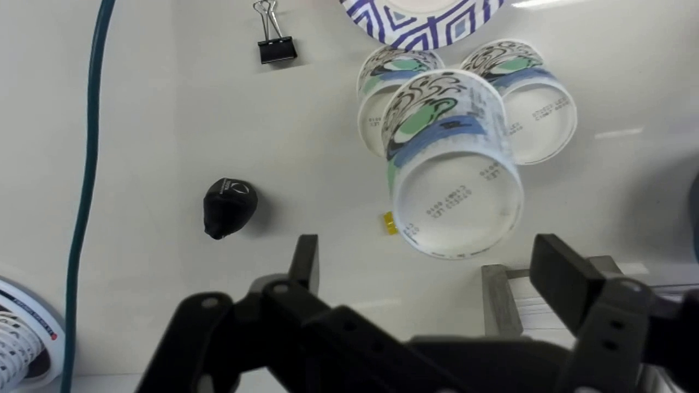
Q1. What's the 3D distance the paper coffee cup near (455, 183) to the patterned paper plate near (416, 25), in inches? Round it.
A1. Roughly 8 in.

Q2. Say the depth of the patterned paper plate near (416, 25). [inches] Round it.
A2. 13 in or so.

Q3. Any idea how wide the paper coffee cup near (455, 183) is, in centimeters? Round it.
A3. roughly 6 cm

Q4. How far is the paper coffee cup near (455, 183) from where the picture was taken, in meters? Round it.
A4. Looks like 0.19 m.

